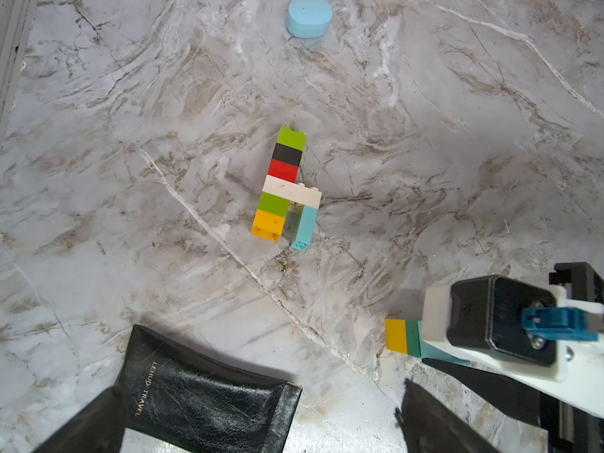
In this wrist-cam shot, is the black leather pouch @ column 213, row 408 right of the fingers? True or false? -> false
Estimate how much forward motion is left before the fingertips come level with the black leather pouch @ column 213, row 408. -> 110 mm along the approach axis.
